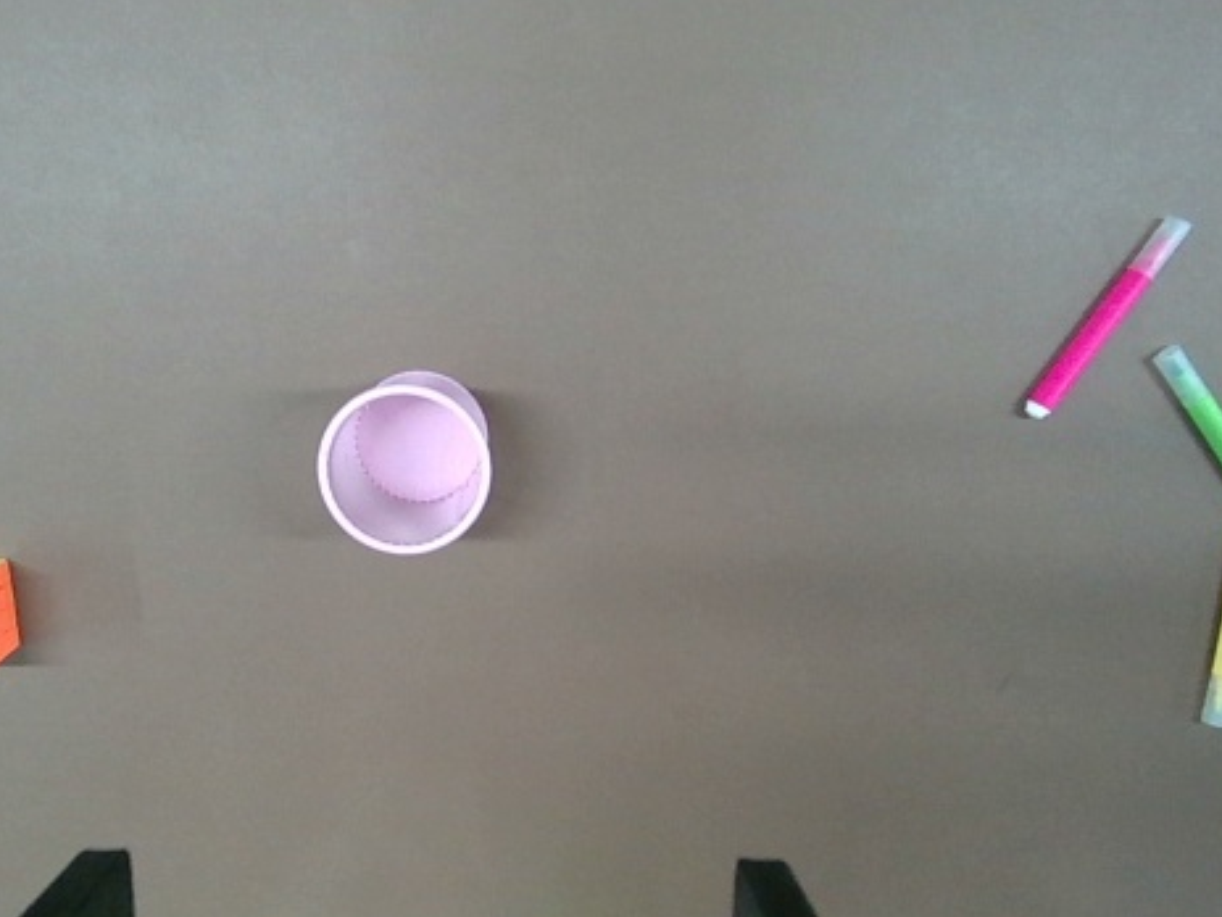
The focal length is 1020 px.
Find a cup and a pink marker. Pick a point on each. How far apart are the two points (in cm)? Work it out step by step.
Cup: pixel (404, 451), depth ~ 62.0 cm
Pink marker: pixel (1149, 262), depth ~ 58.9 cm
Difference across the image ~ 44.9 cm
Depth difference = 62.0 - 58.9 = 3.1 cm
Total distance = sqrt(difference across the image**2 + depth difference**2) = sqrt(44.9**2 + 3.1**2) = 45.0 cm
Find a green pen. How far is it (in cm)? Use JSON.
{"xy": [1170, 359], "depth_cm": 60.5}
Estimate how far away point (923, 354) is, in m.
0.610
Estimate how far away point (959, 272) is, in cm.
59.8
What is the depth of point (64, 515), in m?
0.638
